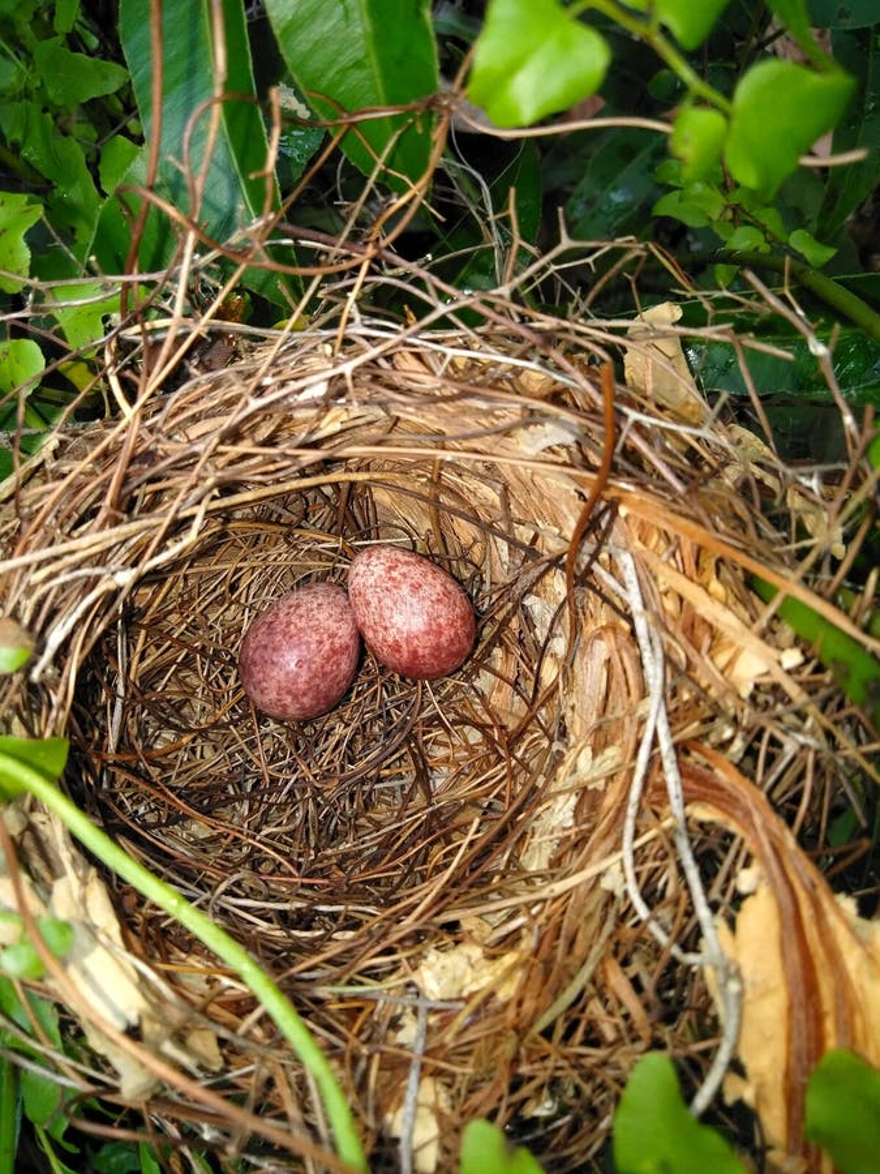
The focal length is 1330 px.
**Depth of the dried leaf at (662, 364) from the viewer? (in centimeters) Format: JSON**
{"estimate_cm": 22.7}

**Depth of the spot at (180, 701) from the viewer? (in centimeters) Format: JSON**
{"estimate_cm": 28.3}

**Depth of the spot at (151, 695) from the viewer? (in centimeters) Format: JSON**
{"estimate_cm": 27.3}

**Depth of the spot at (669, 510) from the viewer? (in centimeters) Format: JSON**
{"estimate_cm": 21.3}

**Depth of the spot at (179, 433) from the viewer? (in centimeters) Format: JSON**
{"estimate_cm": 23.2}

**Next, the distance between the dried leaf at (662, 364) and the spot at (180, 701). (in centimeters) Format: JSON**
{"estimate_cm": 12.5}

